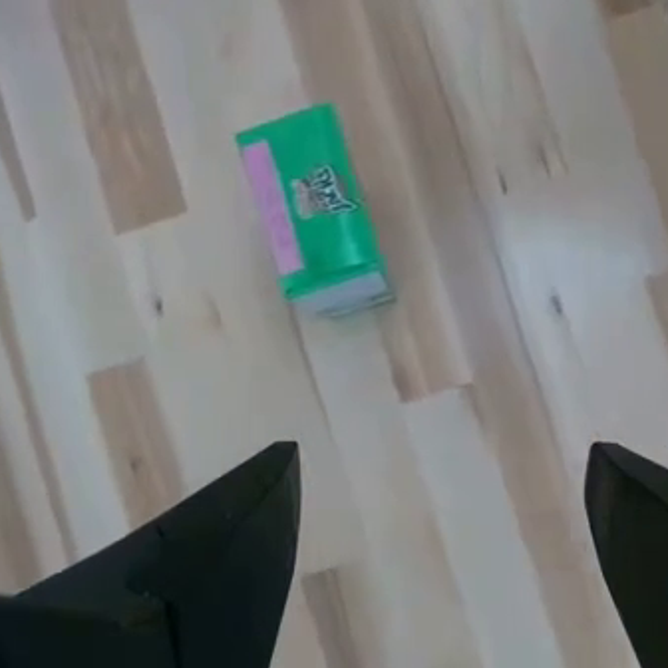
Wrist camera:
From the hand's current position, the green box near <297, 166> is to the left.
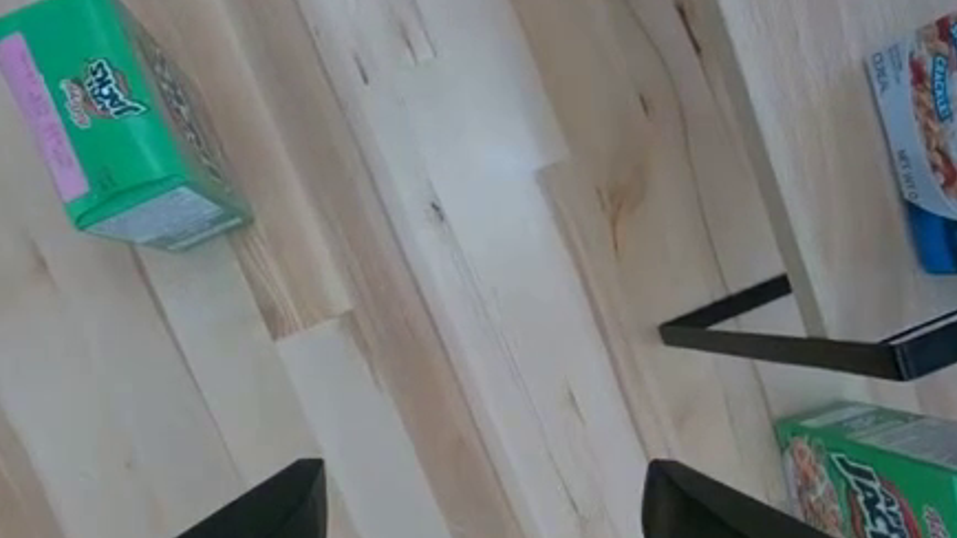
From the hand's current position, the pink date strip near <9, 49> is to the left.
